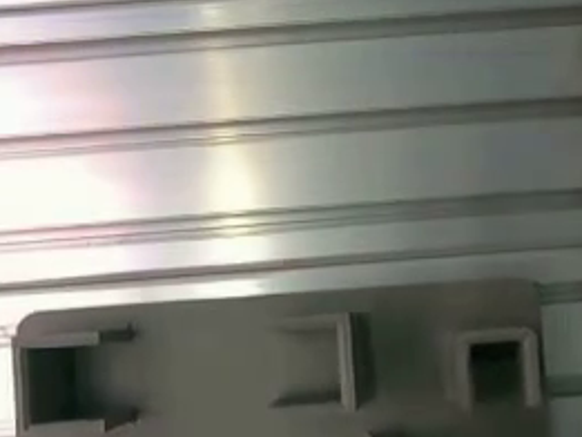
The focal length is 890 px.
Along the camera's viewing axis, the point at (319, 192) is 0.377 meters out.
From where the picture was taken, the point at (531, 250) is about 0.366 meters away.
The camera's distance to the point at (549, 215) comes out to 0.366 meters.
